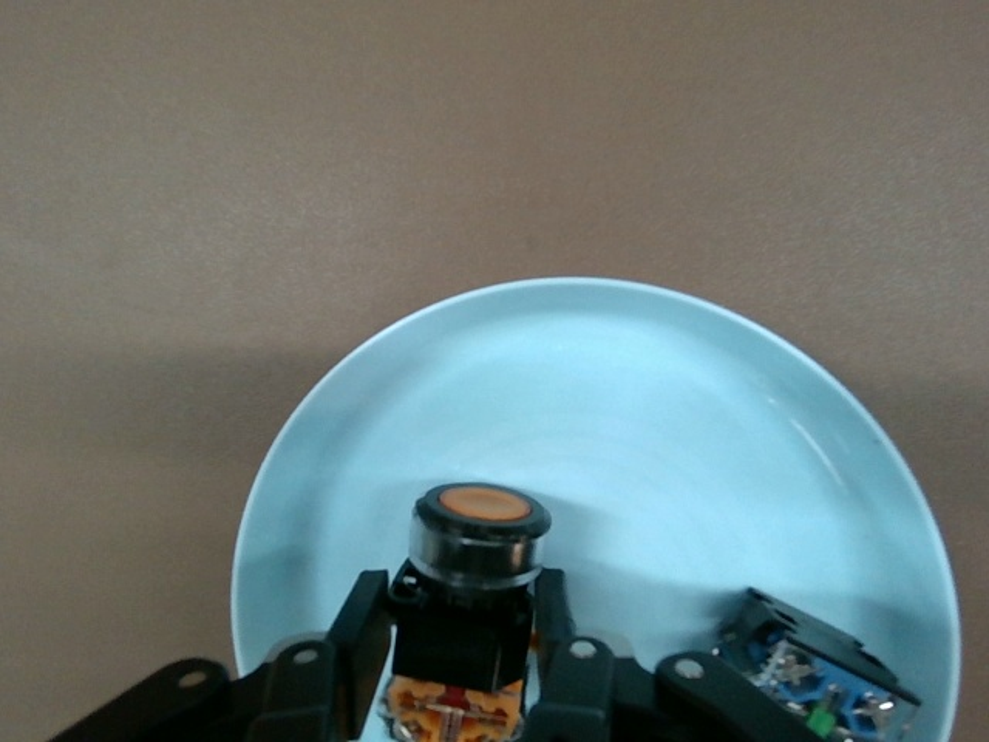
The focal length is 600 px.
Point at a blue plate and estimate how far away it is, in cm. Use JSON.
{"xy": [648, 404], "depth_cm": 15.9}
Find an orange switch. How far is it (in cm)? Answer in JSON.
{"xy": [476, 582], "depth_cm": 13.6}
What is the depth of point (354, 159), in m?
0.170
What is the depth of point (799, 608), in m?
0.158
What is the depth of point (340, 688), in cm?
11.6
